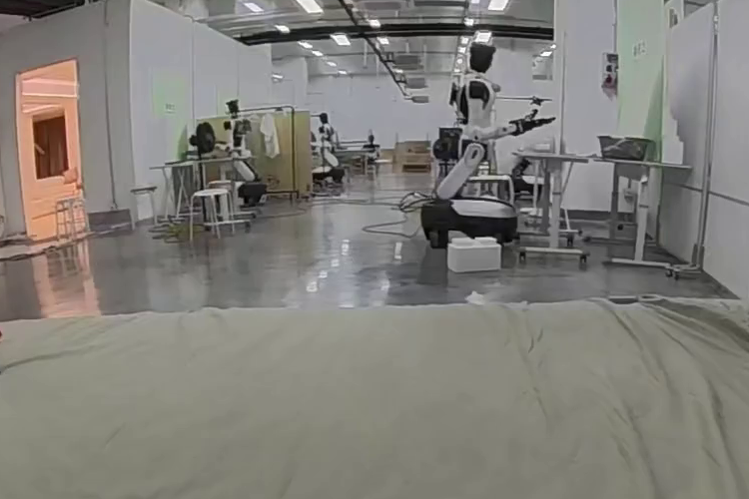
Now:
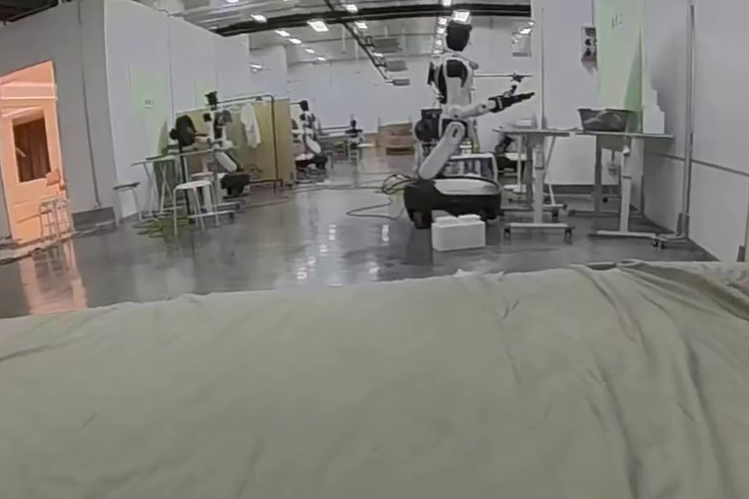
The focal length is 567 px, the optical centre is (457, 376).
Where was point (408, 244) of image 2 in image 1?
[423, 263]
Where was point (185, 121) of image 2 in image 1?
[205, 127]
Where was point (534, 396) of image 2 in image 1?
[562, 434]
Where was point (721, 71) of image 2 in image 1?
[742, 104]
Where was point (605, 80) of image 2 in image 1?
[625, 107]
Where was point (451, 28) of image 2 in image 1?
[474, 48]
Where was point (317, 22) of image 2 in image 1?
[339, 35]
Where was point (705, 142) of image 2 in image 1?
[723, 174]
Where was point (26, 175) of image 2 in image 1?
[44, 171]
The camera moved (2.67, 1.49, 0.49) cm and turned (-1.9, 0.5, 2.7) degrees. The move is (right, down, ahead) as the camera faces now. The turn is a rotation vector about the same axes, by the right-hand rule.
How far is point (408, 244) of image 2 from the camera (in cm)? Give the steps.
In image 1: (423, 263)
Lens distortion: small
Corrected for the turn = (423, 263) rotated by (1.9, -0.5, -2.7) degrees = (412, 245)
Disparity in x = 412 - 408 = 4 px, too small to triangulate
Depth by eye ≈ 366.3 cm
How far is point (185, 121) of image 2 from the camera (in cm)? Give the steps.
In image 1: (205, 127)
Lens distortion: too large to triangulate
Depth by eye ≈ 517.9 cm
